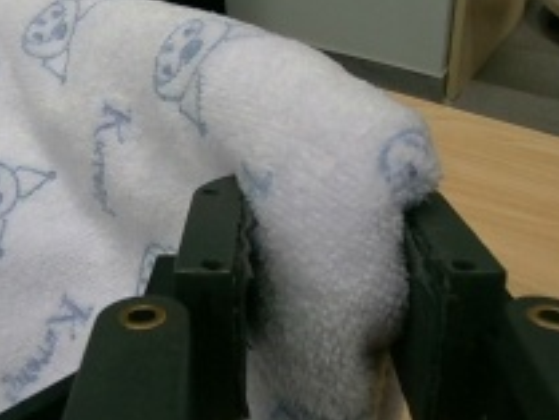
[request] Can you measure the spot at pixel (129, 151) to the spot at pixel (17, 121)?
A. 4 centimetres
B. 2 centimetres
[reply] A
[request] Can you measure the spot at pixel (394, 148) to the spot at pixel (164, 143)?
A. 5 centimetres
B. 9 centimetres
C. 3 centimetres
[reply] A
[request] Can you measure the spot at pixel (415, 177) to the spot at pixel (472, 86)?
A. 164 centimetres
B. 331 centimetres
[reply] A
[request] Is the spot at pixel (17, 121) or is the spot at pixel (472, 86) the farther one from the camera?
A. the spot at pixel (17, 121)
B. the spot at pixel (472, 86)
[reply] B
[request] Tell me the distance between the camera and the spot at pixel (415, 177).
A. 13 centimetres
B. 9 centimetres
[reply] B
